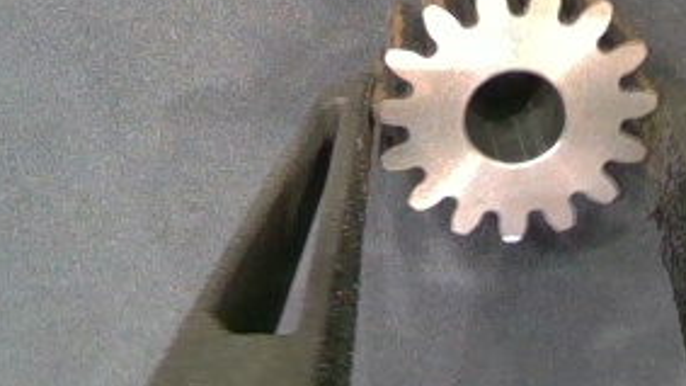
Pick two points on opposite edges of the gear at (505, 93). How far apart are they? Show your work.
Actual size ≈ 3.4 cm
Opposite edges: (452, 13), (573, 194)
Size in the image = sqrt((573 - 452)^2 + (194 - 13)^2) = 218 px
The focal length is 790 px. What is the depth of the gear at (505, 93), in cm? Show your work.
Distance = focal length * actual size / size in the image = 790 * 3.4 / 218 = 12.3 cm
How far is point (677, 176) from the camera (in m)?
0.108
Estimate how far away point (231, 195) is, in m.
0.147
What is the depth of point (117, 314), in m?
0.156
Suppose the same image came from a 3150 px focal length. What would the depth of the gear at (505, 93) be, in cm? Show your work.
Distance = focal length * actual size / size in the image = 3150 * 3.4 / 218 = 49.1 cm
